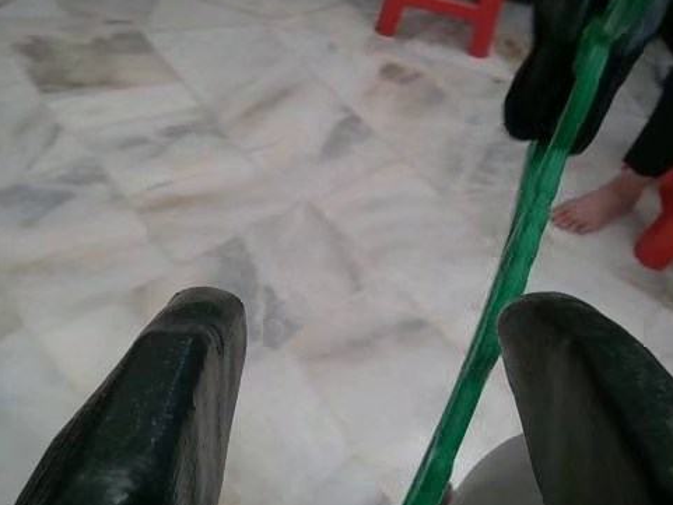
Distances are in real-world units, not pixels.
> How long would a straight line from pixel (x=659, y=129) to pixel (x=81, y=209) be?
roughly 1106 millimetres
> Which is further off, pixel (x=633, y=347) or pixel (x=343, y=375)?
pixel (x=343, y=375)
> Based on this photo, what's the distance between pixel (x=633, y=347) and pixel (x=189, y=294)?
roughly 67 millimetres
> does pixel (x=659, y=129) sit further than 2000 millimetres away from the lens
no
